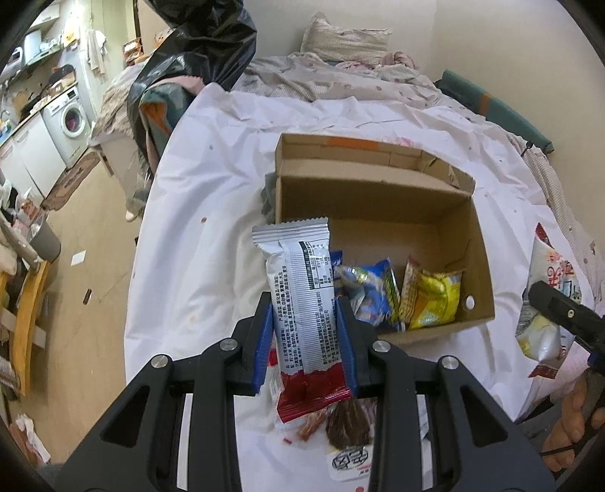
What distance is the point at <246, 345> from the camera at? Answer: 80 millimeters
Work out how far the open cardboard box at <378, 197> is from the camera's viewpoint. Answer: 291 millimeters
